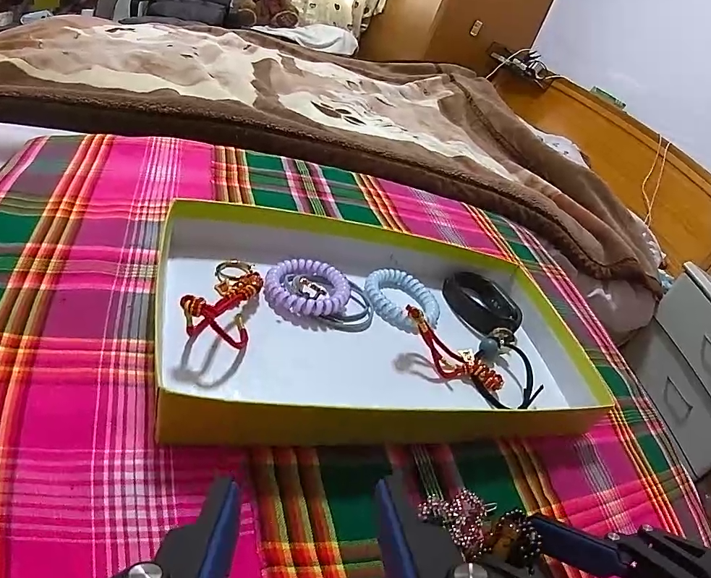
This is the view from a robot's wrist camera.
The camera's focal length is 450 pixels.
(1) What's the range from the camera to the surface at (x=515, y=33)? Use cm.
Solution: 188.2 centimetres
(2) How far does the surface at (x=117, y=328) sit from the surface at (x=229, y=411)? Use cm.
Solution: 8.8 centimetres
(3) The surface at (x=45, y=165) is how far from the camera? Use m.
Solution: 0.290 metres
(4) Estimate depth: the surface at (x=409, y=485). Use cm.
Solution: 19.0 centimetres
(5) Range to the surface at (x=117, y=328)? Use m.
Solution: 0.196 metres
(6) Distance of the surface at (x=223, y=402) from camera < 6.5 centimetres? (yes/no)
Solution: No
